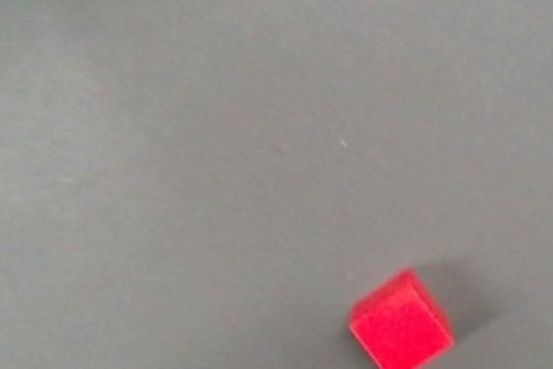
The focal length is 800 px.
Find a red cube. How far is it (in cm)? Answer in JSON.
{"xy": [399, 324], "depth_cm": 38.1}
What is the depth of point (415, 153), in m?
0.392
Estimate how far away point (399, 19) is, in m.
0.380
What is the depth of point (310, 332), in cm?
41.2
